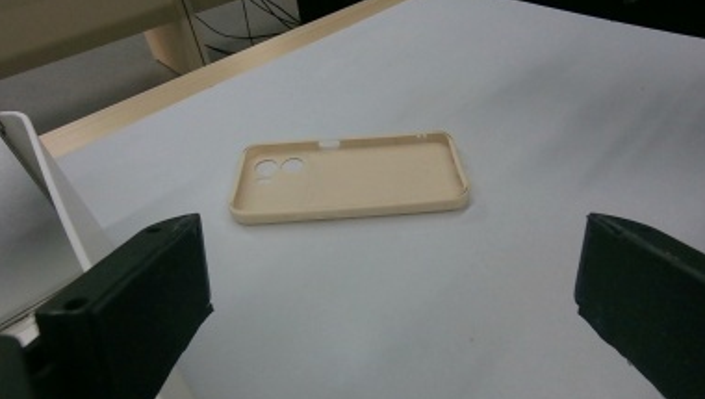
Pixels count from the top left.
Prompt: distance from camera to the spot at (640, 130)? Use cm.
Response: 32.6

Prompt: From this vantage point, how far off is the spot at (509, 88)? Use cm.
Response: 38.7

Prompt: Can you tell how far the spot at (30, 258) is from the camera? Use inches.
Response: 9.3

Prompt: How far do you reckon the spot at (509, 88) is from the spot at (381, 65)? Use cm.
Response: 13.6

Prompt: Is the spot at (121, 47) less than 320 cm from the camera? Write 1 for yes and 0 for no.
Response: 1

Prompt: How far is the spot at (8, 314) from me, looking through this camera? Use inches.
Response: 9.3

